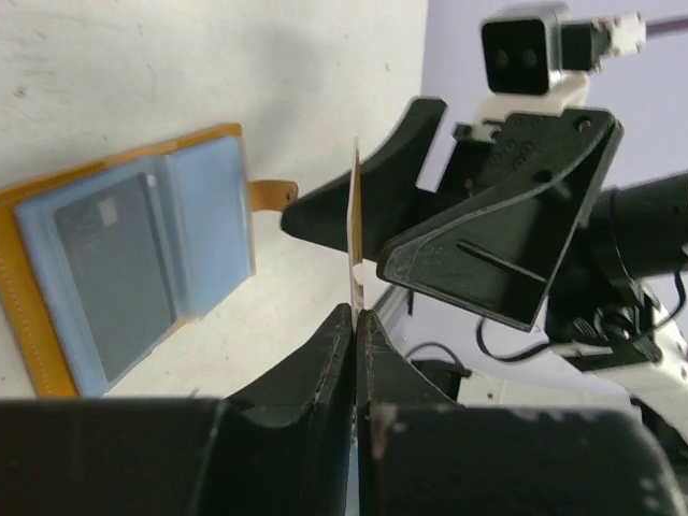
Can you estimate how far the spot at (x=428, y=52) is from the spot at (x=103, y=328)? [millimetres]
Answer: My estimate is 666 millimetres.
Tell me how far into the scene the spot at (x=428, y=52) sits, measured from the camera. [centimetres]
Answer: About 72.3 centimetres.
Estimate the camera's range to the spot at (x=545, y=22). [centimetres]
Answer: Depth: 22.6 centimetres.
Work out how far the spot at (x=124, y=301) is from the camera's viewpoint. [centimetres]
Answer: Looks like 22.2 centimetres.
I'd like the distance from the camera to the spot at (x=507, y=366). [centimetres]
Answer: I'd say 85.2 centimetres.
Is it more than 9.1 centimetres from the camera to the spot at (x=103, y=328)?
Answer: yes
